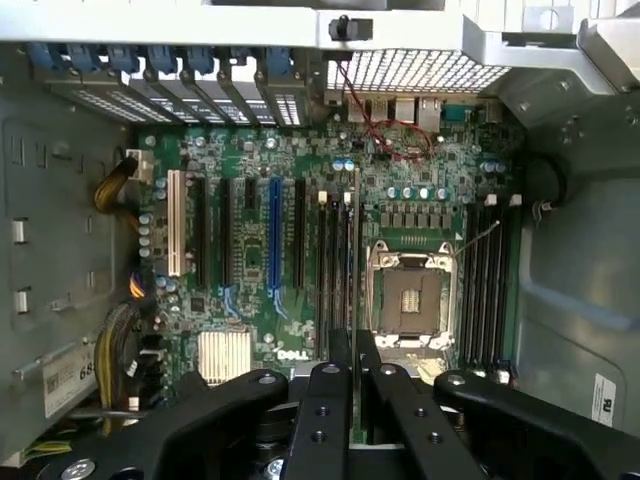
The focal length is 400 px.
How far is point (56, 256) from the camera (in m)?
0.238
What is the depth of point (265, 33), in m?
0.172
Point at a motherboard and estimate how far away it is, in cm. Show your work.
Position in the image: (283, 237)
Opposite edges: (140, 258), (468, 235)
Apparent size = √((468 − 140)² + (258 − 235)²) = 329 px
Real size ≈ 27.8 cm
Depth = focal length × real size ÷ apparent size = 400 × 27.8 ÷ 329 = 33.8 cm
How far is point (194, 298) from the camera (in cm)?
33.6
